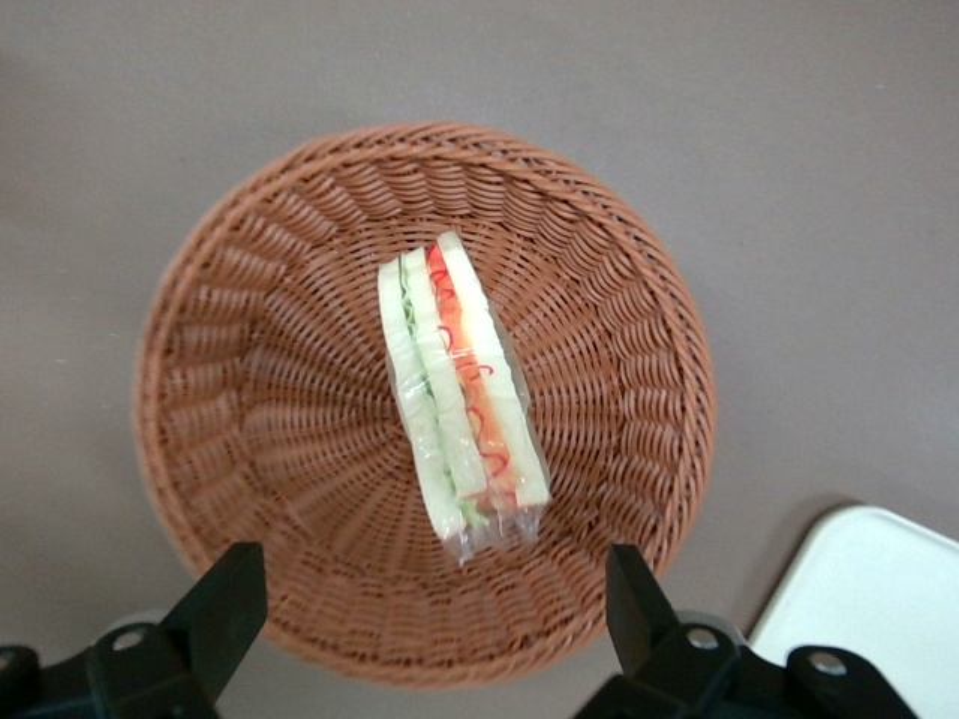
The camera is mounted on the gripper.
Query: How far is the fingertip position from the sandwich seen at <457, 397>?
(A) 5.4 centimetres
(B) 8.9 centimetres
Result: B
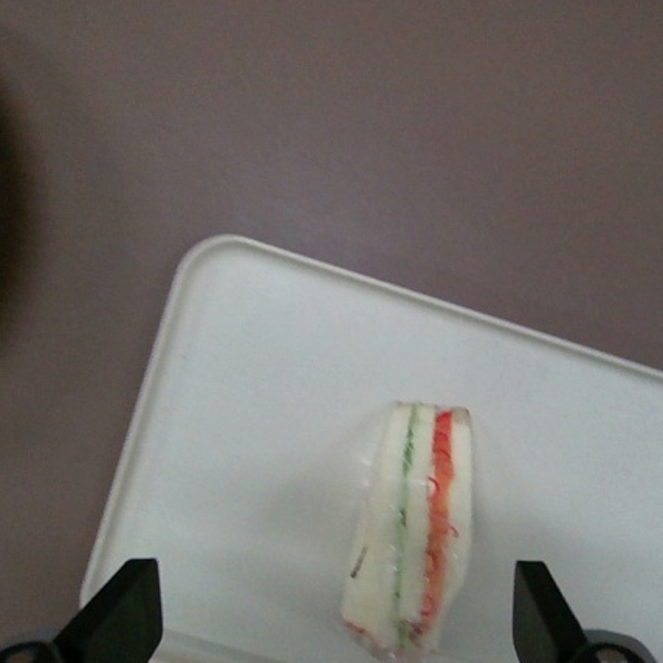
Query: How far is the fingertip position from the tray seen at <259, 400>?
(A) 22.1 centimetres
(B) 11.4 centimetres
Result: A
